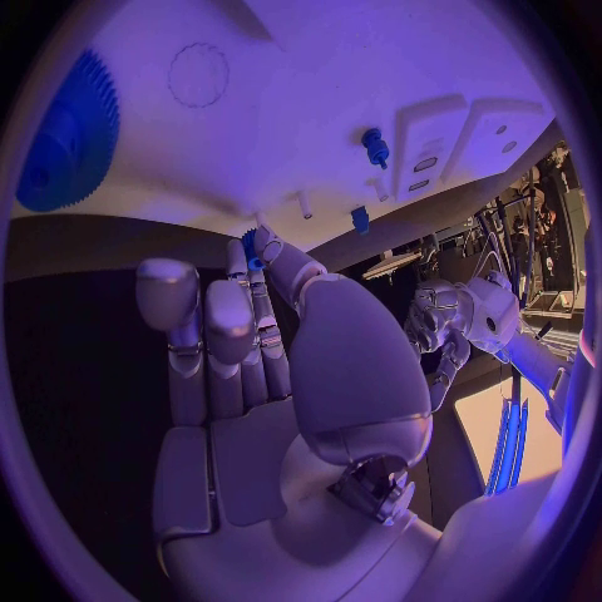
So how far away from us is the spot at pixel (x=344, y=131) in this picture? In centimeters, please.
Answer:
It's about 7.8 cm away.
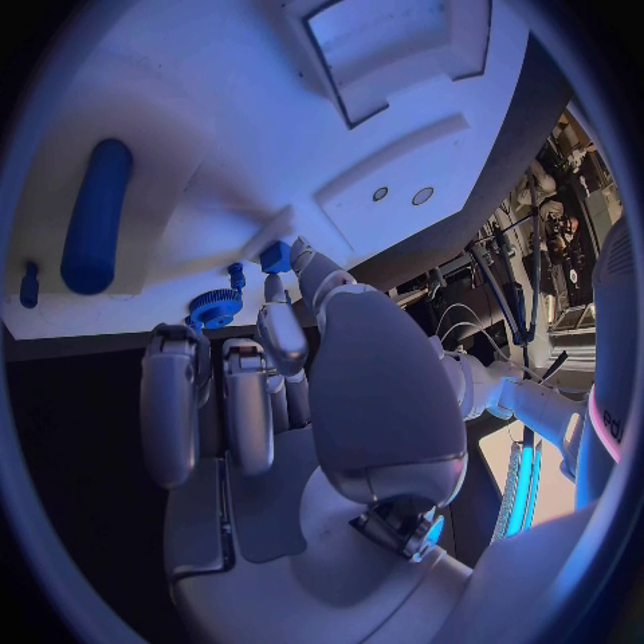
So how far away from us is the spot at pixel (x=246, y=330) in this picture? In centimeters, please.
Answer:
It's about 37.0 cm away.
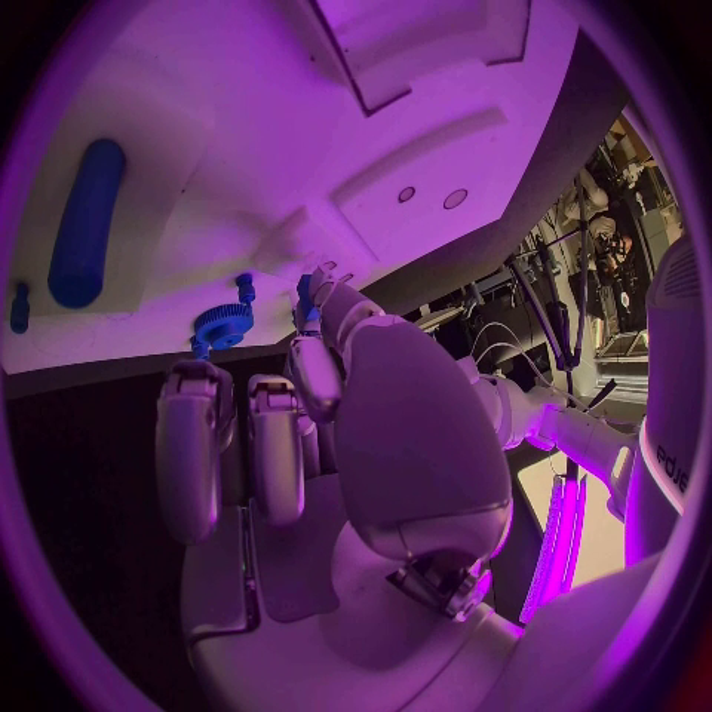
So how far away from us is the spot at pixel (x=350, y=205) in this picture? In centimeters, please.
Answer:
It's about 10.5 cm away.
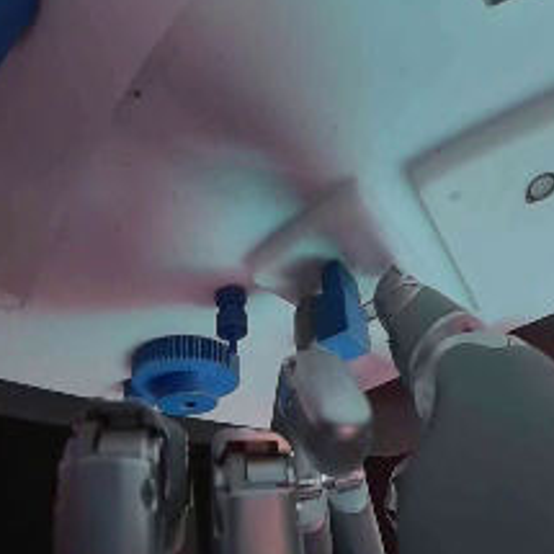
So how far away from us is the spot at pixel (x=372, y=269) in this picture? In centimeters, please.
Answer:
It's about 13.5 cm away.
